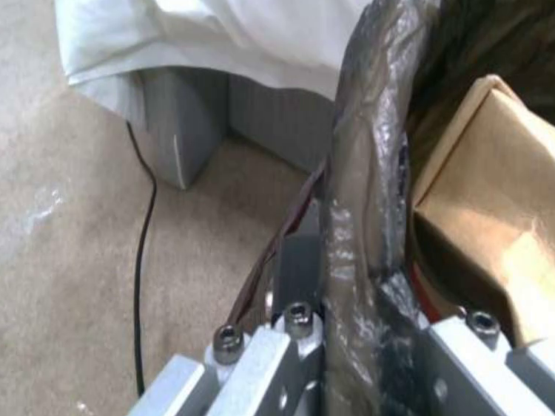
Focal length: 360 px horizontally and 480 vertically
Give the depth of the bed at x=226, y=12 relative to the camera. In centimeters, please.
I'd estimate 35.0 cm.
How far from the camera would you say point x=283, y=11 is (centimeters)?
Somewhere near 32.9 cm.
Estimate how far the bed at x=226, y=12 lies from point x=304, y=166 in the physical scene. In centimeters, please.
It comes to 29.7 cm.
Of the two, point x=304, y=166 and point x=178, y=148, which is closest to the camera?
That's point x=178, y=148.
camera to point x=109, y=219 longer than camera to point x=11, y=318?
yes
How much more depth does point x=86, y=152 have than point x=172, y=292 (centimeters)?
The gap is 11.4 cm.
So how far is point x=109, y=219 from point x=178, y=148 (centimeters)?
Somewhere around 12.5 cm.
